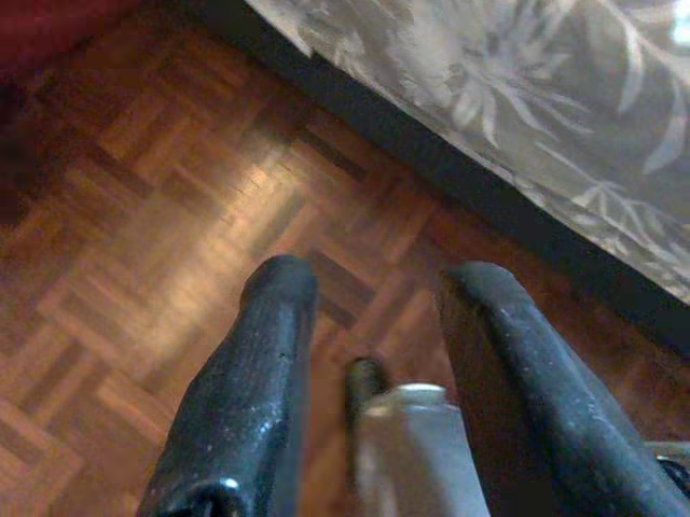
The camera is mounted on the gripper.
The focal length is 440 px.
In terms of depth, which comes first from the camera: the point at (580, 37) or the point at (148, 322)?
The point at (580, 37)
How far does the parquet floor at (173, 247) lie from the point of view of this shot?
0.636 metres
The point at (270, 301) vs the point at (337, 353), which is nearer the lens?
The point at (270, 301)
